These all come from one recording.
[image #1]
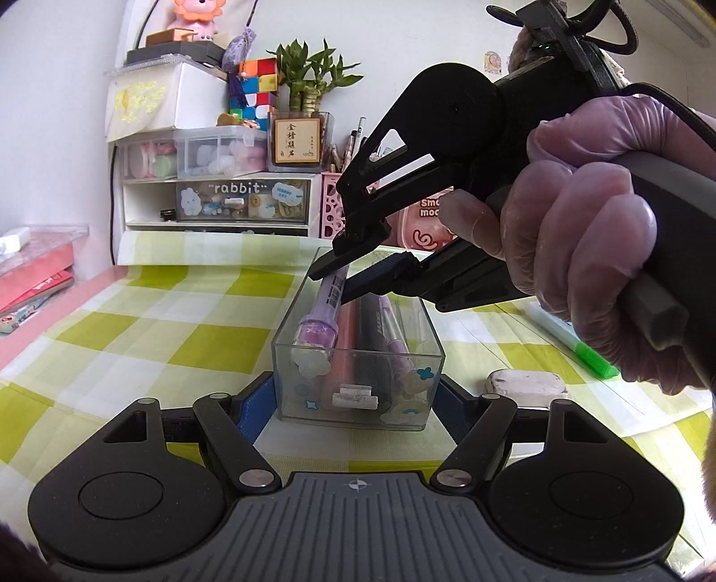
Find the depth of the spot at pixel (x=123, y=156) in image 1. About 10.9 inches from the camera.
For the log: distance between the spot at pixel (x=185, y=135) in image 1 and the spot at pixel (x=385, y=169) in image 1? 9.7 inches
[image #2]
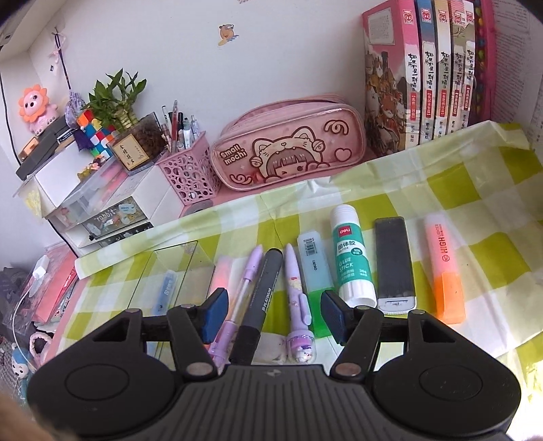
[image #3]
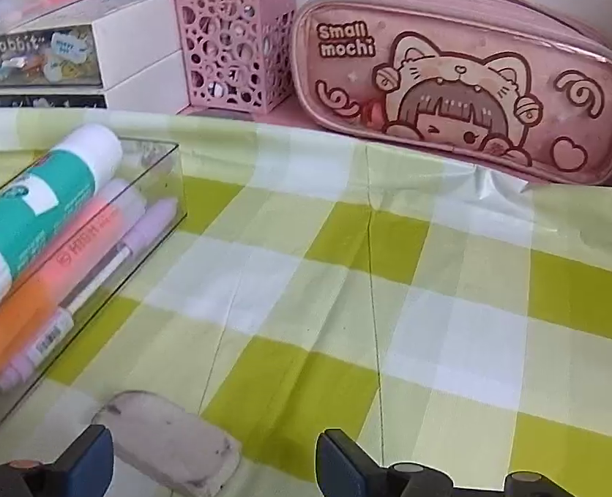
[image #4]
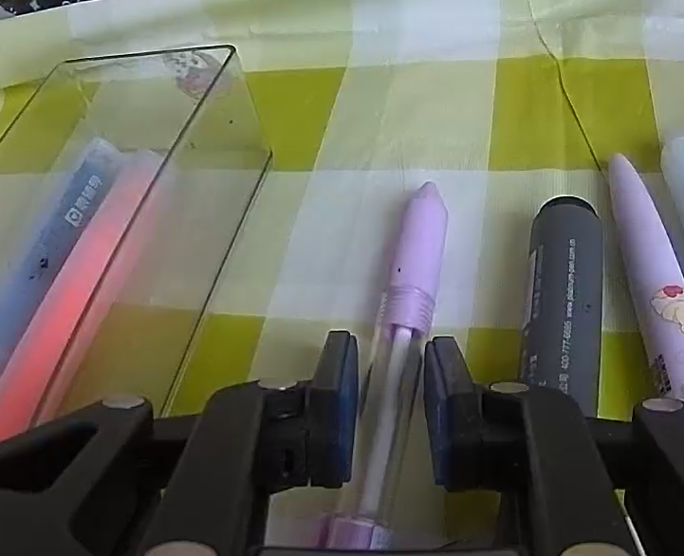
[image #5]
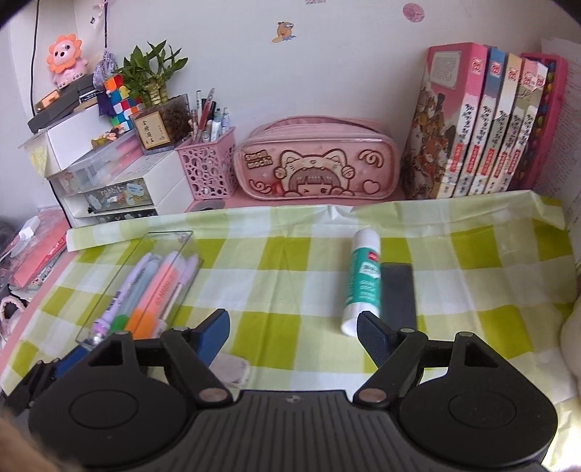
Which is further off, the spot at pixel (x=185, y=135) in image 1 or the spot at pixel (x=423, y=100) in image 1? Looks like the spot at pixel (x=185, y=135) in image 1.
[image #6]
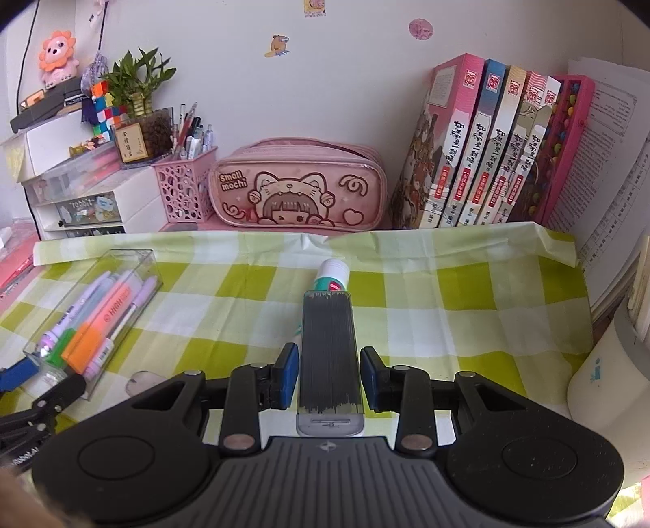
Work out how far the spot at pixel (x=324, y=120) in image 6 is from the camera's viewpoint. Approximately 14.9 inches.
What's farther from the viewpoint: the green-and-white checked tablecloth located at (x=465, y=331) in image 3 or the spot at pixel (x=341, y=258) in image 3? The spot at pixel (x=341, y=258) in image 3, by depth.
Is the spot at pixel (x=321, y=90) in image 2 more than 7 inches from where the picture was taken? yes
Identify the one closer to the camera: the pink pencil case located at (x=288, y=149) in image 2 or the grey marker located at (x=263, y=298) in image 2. The closer one is the grey marker.
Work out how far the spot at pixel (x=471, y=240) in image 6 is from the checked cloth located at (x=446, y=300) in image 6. Roughly 2.5 inches in a straight line.
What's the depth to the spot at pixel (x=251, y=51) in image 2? Roughly 12.4 inches.
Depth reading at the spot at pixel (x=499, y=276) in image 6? I'd say 10.8 inches.
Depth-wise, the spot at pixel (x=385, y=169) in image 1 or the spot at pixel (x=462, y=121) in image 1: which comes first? The nearer one is the spot at pixel (x=462, y=121) in image 1.
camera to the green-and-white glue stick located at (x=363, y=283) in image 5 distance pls Looks like 8.8 inches.
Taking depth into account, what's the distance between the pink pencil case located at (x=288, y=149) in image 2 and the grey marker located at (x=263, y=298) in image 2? My estimate is 8.5 inches.
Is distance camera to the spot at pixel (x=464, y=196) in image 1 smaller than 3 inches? no
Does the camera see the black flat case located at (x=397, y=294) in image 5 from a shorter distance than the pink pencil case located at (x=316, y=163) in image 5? yes
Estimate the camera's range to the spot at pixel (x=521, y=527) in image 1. Close to 1.7 inches.
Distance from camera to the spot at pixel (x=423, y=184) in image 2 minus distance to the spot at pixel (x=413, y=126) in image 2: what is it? Roughly 1.6 inches.
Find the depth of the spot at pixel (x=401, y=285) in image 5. Roughly 9.7 inches.
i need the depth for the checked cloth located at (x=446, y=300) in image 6 About 10.9 inches from the camera.
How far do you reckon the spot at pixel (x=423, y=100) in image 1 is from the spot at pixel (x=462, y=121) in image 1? Just about 0.8 inches.
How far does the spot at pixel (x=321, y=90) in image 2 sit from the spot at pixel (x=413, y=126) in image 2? Roughly 7.5 inches.
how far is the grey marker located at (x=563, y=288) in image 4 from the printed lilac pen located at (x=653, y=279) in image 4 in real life Somewhere around 1.0 inches.
